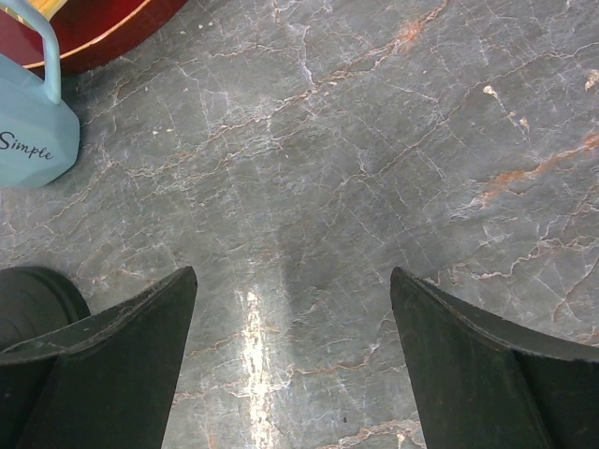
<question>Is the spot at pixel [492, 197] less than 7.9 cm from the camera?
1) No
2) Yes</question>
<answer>1</answer>
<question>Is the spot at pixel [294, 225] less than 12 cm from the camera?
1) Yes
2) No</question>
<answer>2</answer>
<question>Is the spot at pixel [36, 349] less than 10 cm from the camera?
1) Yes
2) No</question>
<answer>1</answer>
